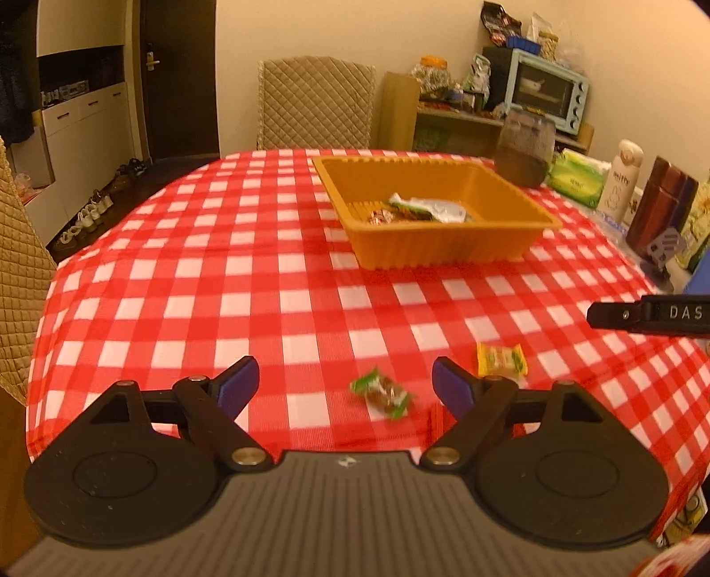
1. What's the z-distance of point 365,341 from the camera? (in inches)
10.6 in
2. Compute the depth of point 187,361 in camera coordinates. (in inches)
9.3 in
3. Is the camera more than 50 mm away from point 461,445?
yes
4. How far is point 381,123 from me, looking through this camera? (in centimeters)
136.4 cm
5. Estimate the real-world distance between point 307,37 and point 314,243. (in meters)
1.227 m
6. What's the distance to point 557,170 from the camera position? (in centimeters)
62.7 cm
